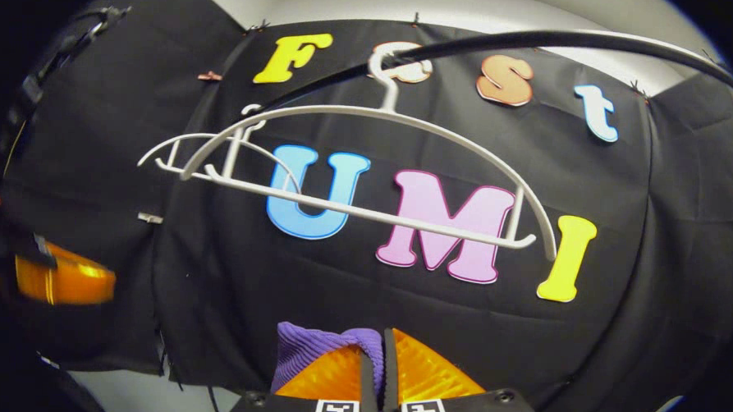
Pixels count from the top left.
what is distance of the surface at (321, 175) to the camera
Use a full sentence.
From the viewpoint of this photo, the surface at (321, 175) is 791 mm away.
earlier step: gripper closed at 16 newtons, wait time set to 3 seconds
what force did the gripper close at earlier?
16 newtons
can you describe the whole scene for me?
a gripper with orange fingers is holding a bit of purple fabric near the bottom of the view. above it, pale hangers hang from a curved-looking dark rail. behind everything is a dark cloth backdrop decorated with colourful cut-out letters.
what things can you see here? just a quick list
hangers, a dark rail, cut-out letters, dark backdrop, purple fabric, gripper fingers
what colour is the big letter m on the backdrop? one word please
pink
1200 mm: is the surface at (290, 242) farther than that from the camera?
No
